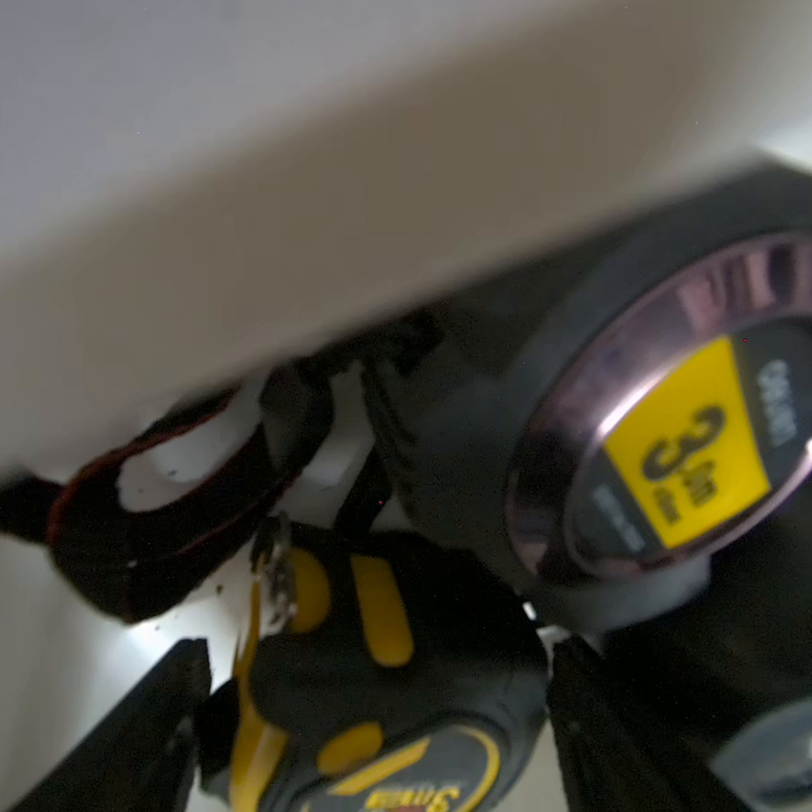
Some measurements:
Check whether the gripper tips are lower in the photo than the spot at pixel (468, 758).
Nope

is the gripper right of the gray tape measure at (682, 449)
Nope

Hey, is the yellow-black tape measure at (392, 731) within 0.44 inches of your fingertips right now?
Nope

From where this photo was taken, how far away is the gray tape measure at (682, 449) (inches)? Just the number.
2.0

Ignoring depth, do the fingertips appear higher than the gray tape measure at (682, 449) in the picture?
Nope

